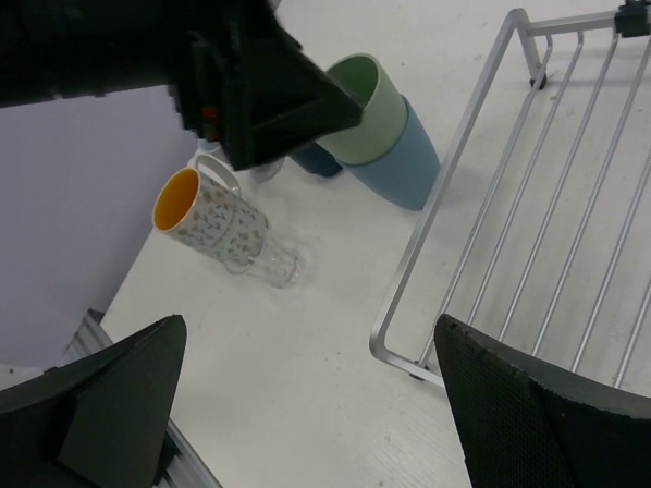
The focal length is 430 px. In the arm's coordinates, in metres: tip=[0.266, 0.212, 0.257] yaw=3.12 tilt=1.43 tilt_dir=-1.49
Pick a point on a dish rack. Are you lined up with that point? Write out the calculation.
Dish rack: pixel (550, 273)
Going straight down, the gripper lands at: (505, 418)
Error right in the image ≈ 0.058 m
Error up in the image ≈ 0.103 m
Image right, in the arm's axes = (cos(yaw), sin(yaw)) = (cos(3.12), sin(3.12)) = (-1.000, 0.022)
Image up, in the arm's axes = (-sin(yaw), cos(yaw)) = (-0.022, -1.000)
Move = error right × image right + error up × image up = 0.058 × (-1.000, 0.022) + 0.103 × (-0.022, -1.000) = (-0.060, -0.102) m
New position = tip + move = (0.266, 0.212) + (-0.060, -0.102) = (0.206, 0.110) m
Distance to move = √((-0.060)² + (-0.102)²) = 0.118 m
Lined up (within 0.02 m)? 0.118 ≥ 0.02, so no
